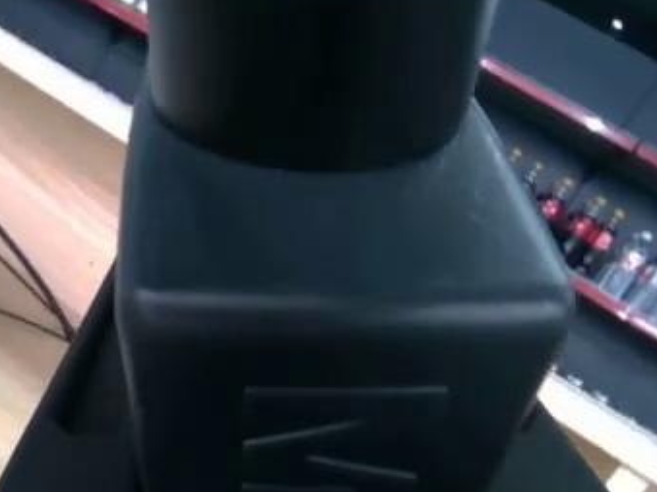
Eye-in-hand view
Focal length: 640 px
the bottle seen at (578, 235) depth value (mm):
1712
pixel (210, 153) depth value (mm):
61
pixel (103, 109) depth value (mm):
417
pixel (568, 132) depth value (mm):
1768
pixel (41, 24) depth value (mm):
1839
